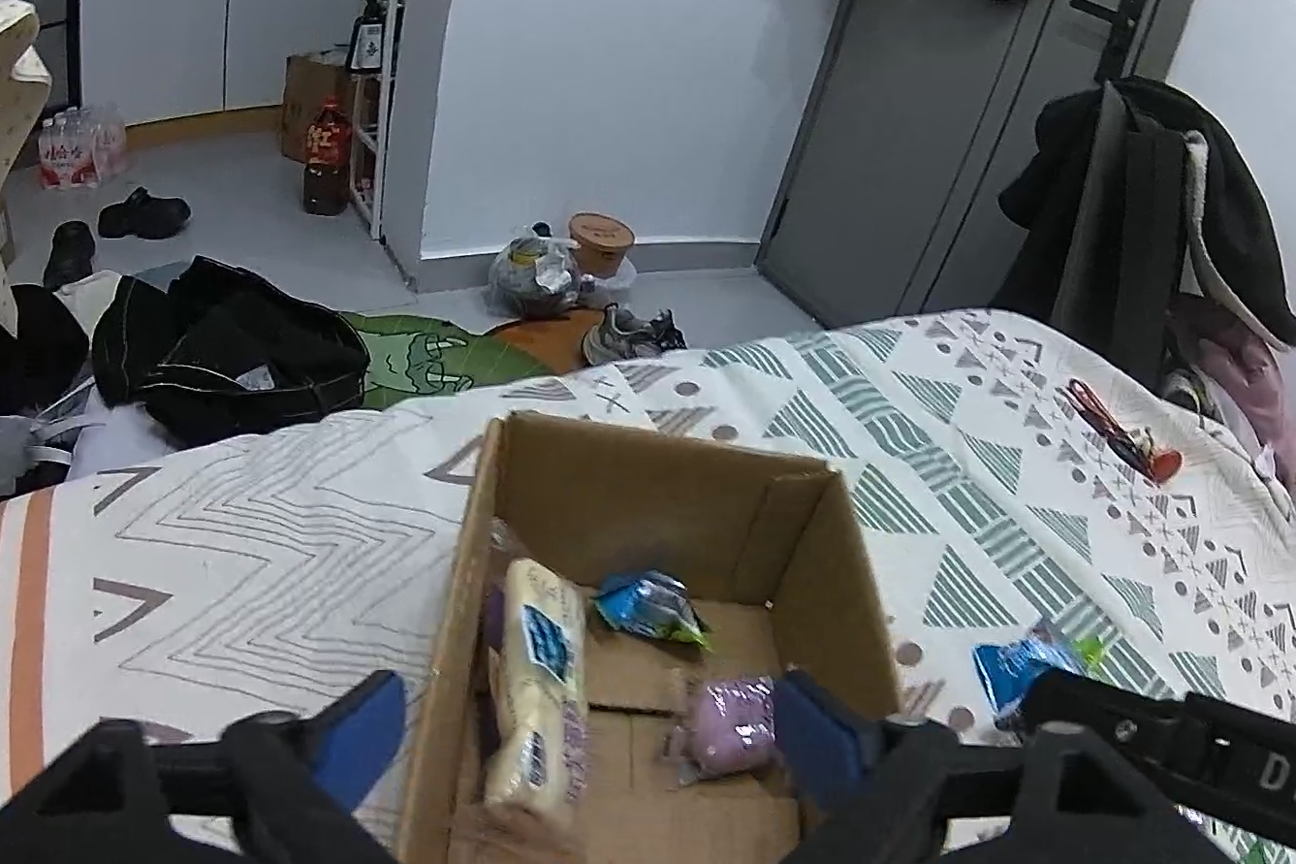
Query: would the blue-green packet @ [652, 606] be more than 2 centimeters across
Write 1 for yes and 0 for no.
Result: 1
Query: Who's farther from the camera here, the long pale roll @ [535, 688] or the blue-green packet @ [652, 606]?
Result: The blue-green packet.
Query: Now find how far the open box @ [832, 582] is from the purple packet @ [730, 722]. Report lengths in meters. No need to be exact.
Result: Approximately 0.07 meters.
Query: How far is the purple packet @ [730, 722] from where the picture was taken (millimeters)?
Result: Approximately 286 millimeters.
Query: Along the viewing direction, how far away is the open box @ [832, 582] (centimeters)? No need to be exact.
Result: Approximately 29 centimeters.
